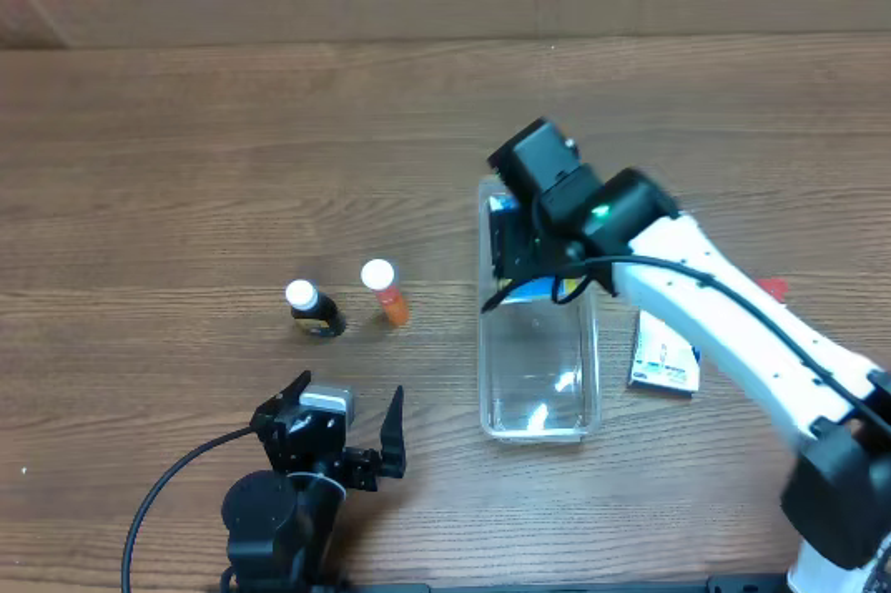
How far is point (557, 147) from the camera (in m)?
0.594
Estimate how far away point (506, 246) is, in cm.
71.0
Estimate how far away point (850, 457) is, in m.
0.425
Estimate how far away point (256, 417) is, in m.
0.707
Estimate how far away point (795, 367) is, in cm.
46.0
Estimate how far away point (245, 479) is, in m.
0.600
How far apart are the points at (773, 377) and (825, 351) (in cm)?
3.5
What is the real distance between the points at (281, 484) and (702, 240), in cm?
37.2
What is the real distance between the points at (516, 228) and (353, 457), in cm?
25.8
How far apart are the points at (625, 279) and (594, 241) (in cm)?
3.5
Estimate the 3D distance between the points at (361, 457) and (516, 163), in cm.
30.1
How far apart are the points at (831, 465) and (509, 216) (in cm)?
38.4
